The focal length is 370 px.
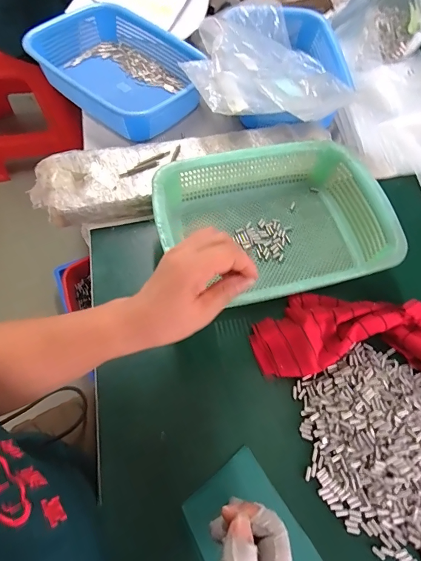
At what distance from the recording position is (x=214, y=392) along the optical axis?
43.7cm

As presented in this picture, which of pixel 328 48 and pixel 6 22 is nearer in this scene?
pixel 328 48

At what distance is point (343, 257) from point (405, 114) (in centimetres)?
34.9

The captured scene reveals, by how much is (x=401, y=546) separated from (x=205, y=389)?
0.25 meters

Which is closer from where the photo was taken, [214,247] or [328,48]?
[214,247]

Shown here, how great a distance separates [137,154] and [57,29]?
30.3cm

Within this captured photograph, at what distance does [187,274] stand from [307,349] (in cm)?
20.5

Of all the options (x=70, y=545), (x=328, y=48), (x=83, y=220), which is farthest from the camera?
(x=328, y=48)

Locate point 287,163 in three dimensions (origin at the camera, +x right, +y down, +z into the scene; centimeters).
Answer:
(11.4, -17.2, 53.7)

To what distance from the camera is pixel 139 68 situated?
2.212 feet

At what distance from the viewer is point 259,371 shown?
0.44m

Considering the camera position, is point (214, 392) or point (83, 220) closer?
point (214, 392)

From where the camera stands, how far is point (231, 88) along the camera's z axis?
54.9 centimetres

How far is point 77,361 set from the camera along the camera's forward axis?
0.34 meters

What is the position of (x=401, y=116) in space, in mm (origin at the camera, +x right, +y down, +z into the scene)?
(352, -303, 662)

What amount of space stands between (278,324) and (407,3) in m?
0.68

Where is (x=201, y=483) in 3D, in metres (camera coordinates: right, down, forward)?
(-0.009, 0.213, 0.392)

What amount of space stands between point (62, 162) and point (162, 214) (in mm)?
194

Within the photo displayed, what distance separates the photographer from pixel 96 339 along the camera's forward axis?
13.21 inches

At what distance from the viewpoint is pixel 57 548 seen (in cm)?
23.8

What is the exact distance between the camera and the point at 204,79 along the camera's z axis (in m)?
0.55

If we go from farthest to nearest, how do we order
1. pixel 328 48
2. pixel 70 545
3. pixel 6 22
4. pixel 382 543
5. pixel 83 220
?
pixel 6 22 > pixel 328 48 > pixel 83 220 > pixel 382 543 > pixel 70 545

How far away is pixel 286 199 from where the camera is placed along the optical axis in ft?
1.84
